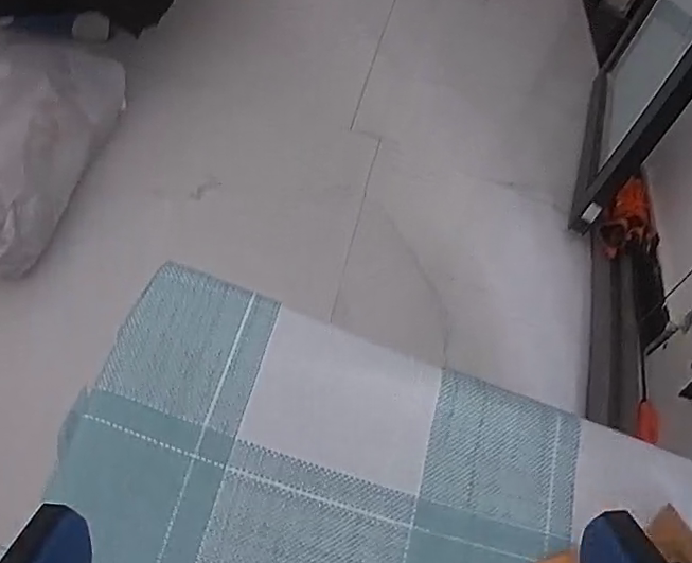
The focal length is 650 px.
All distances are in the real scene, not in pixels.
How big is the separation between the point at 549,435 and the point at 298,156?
0.774 metres

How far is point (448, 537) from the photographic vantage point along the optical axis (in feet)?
0.788

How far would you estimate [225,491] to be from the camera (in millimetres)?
227

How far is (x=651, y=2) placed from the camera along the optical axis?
48.69 inches

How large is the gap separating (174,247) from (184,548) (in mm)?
651

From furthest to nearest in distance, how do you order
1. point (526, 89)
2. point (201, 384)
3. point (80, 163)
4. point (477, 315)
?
point (526, 89) → point (477, 315) → point (80, 163) → point (201, 384)

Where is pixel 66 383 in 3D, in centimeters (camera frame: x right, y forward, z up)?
(-31.0, 67.2, -10.8)

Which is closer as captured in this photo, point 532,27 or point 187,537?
point 187,537

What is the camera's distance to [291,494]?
23.4 centimetres

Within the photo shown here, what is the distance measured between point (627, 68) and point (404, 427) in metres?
1.232

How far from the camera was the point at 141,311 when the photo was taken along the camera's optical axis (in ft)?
0.858

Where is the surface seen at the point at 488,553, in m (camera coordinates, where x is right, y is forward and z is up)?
(0.057, 0.240, -0.107)

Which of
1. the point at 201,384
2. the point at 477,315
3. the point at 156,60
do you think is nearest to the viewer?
the point at 201,384

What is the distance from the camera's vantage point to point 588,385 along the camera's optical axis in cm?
88.1

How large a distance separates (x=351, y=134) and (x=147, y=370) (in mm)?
865

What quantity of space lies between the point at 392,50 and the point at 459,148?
29.7cm

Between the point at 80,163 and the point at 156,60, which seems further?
the point at 156,60

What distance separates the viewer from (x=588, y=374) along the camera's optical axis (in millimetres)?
893

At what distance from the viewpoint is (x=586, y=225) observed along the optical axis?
102.5cm

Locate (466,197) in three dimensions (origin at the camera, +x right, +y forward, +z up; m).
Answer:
(0.196, 1.045, 0.137)

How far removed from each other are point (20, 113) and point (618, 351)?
87.7 centimetres

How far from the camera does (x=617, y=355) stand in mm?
899

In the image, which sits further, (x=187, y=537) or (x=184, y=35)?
(x=184, y=35)
